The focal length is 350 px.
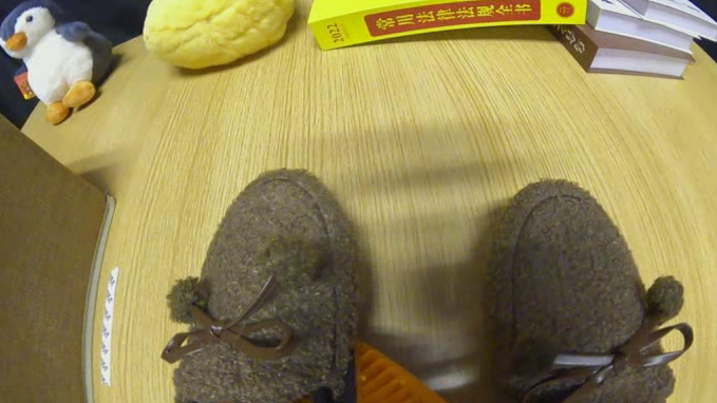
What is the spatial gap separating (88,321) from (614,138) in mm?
436

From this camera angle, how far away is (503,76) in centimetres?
25.4

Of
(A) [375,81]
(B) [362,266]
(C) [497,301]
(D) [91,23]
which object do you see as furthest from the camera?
(D) [91,23]

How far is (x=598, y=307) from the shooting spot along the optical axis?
0.101m

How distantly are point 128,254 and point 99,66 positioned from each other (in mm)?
357

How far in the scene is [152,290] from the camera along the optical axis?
206 mm

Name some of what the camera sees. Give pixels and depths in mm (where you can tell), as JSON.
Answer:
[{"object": "yellow bun", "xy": [220, 11], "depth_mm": 247}, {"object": "table", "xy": [454, 118], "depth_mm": 240}, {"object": "penguin", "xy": [53, 57]}, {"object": "box", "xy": [0, 287]}]

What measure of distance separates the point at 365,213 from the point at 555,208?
11.4 cm

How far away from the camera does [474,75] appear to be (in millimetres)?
258

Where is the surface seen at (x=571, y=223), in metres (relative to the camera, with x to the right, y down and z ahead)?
(0.091, 0.010, 0.128)

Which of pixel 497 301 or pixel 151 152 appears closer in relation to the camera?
pixel 497 301

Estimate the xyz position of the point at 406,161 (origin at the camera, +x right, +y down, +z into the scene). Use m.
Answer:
(0.032, -0.030, 0.228)

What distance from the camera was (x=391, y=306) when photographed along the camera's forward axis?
0.182 metres

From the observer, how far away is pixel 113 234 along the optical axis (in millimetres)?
237

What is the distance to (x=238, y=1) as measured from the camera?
246 millimetres

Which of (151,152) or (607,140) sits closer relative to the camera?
(607,140)

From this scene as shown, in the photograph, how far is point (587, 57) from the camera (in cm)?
23.6

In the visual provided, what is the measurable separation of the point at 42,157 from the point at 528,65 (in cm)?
39.7
